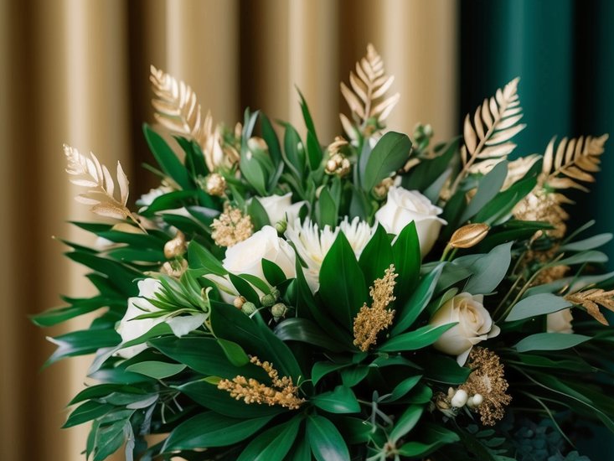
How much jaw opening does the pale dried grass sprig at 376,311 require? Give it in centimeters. Around 2.3 centimeters across.
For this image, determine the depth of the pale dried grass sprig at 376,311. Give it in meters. Roughly 0.922 meters from the viewpoint.
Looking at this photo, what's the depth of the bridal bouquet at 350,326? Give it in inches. Somewhere near 37.3 inches.
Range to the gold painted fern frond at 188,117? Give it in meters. Estimated at 1.121 meters.
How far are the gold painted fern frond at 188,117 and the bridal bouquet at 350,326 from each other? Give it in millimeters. roughly 275 millimeters
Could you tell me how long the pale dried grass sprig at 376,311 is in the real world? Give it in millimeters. I'd say 60 millimeters.
